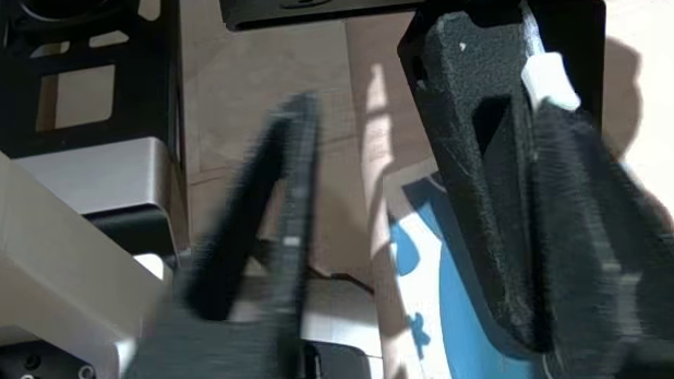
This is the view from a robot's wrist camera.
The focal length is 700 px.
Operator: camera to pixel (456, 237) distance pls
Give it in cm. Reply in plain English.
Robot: The estimated depth of pixel (456, 237) from the camera is 16.3 cm.
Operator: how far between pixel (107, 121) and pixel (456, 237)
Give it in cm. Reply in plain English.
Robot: Pixel (456, 237) lies at a distance from pixel (107, 121) of about 40.1 cm.
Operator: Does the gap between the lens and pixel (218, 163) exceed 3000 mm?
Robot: No
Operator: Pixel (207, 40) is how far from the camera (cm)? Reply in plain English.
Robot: Pixel (207, 40) sits 142.3 cm from the camera.
